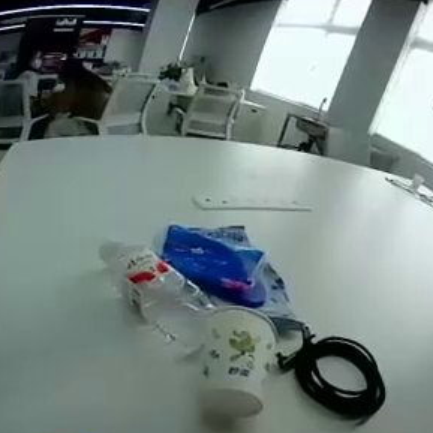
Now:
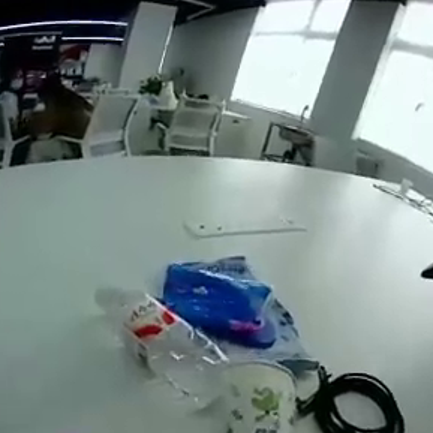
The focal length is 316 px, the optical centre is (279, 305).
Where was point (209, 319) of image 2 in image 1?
[203, 276]
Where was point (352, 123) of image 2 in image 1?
[370, 118]
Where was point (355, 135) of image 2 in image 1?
[372, 130]
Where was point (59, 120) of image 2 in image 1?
[77, 101]
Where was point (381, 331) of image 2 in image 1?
[373, 306]
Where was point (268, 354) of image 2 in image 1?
[257, 312]
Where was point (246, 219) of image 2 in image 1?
[252, 196]
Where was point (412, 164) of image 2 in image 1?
[425, 160]
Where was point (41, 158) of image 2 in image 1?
[58, 135]
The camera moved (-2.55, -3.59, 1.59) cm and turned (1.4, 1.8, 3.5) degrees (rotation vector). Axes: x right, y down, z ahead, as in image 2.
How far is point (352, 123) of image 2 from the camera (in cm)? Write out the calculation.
In image 1: (370, 118)
Lens distortion: too large to triangulate
Depth by eye: about 264.9 cm
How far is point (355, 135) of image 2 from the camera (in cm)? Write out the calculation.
In image 1: (372, 130)
Lens distortion: too large to triangulate
Depth by eye: about 269.7 cm
